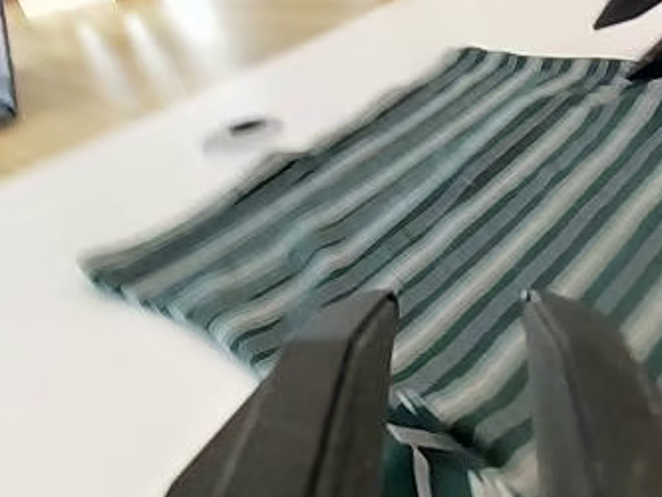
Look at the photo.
Quick one: depth of the surface at (629, 408)? Answer in metres. A rough figure will do. Leave out the unit. 0.06
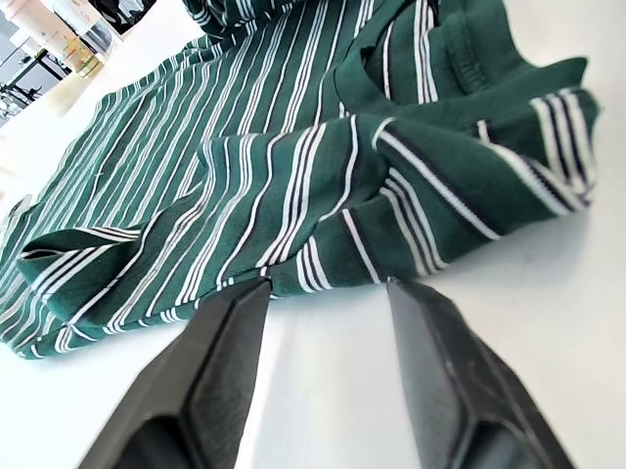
Quick one: depth of the surface at (473, 163)? Answer in metres. A rough figure will do. Leave out the unit. 0.08
